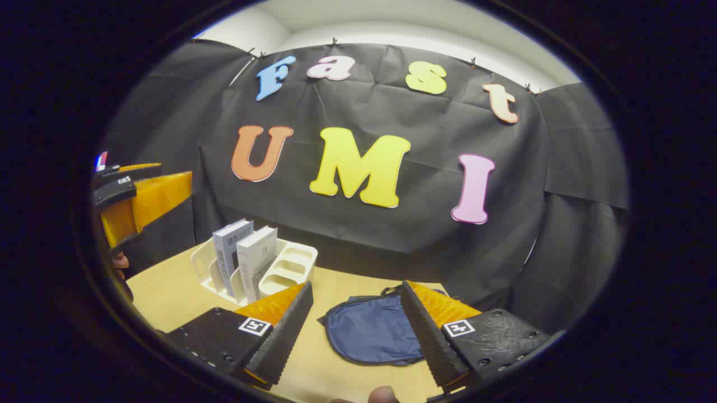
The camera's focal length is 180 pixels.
[request] Determine the distance from the point at (275, 129) to the point at (326, 103). Report lengths in mm. Roughly is fine. Format: JSON
[reply] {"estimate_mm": 279}
[request] How far off is the point at (466, 246) from whoever took this picture? Report lengths in mm. Roughly is fine. Format: JSON
[reply] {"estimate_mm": 667}
[request] From the point at (233, 165), how far is the point at (368, 271)? Report lengths in mm. Roughly is fine. Format: JSON
[reply] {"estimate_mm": 916}
[request] What is the depth value of the point at (326, 103)? Report lengths in mm. Roughly is fine. Format: JSON
[reply] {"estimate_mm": 667}
[request] The point at (387, 332) or the point at (406, 202): which one is nearer the camera? Format: JSON
[reply] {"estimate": "point at (387, 332)"}
[request] Checking: how far is the point at (233, 165) from my camera right now? Report lengths in mm. Roughly is fine. Format: JSON
[reply] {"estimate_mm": 786}
[request] What is the distance between the camera and the point at (368, 271)? Report lengths in mm. Roughly is fine. Format: JSON
[reply] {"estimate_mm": 765}
[request] Determine whether the point at (275, 129) is positioned at a distance of less than 1000 millimeters from the camera. Format: JSON
[reply] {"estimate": true}
